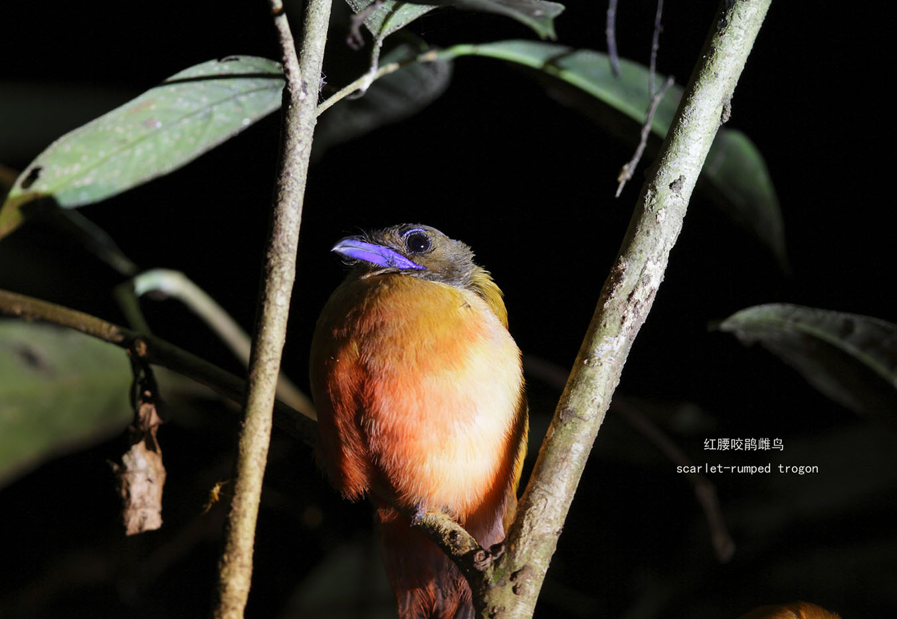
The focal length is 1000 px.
Checking: how far is the drooping leaf located at column 632, row 102 from my camera right now? Measure in inches.
About 11.8 in
